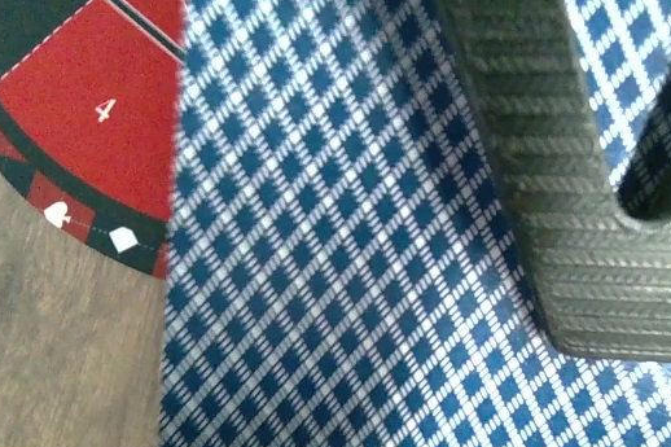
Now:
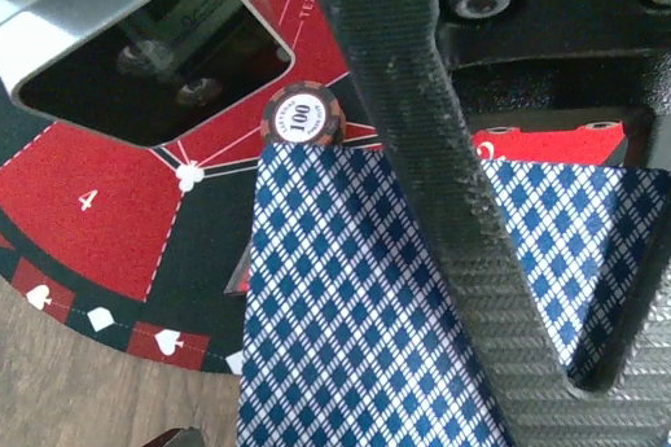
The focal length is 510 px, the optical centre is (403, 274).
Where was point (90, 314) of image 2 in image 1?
[112, 234]
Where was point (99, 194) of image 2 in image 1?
[117, 105]
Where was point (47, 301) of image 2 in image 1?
[66, 219]
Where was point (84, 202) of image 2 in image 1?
[102, 113]
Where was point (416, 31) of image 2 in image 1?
out of view
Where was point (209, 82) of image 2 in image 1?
moved
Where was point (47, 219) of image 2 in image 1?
[61, 130]
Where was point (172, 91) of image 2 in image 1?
moved
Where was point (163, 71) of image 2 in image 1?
out of view
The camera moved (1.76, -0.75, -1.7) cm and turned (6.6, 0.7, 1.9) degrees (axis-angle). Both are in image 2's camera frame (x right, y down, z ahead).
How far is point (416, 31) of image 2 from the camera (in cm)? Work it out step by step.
In image 1: out of view, so can't triangulate
Estimated depth ≈ 5.3 cm
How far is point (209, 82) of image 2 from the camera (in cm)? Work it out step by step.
In image 1: it moved, so can't triangulate
Estimated depth ≈ 10.8 cm
